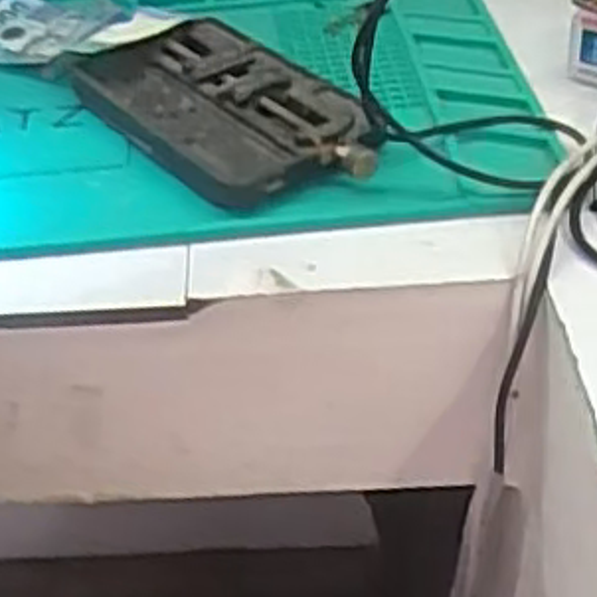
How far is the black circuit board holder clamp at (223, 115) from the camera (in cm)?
53.0
